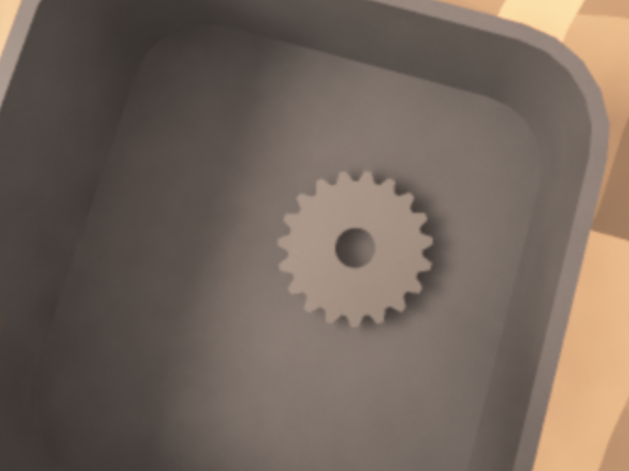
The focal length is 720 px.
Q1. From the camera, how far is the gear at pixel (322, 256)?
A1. Roughly 22.2 centimetres

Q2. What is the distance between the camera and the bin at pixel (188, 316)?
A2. Roughly 23.5 centimetres

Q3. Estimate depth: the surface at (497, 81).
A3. Roughly 20.3 centimetres

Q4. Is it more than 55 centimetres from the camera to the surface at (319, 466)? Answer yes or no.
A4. No

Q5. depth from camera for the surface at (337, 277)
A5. Roughly 22.2 centimetres

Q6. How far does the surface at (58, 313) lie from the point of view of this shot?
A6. Roughly 24.0 centimetres

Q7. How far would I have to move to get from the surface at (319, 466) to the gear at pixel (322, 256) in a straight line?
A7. Roughly 6.3 centimetres

